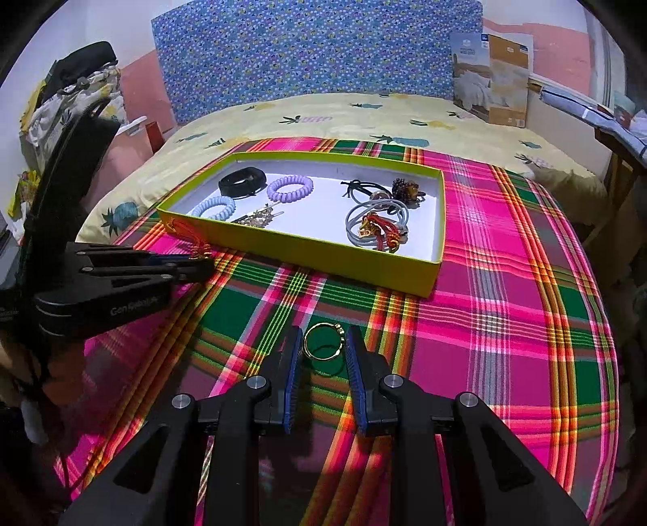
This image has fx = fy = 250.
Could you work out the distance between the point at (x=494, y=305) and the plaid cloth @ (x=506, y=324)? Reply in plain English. Looks like 1.7 centimeters.
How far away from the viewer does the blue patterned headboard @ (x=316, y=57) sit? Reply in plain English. It's 97.8 centimeters away.
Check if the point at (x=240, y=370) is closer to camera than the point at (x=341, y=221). Yes
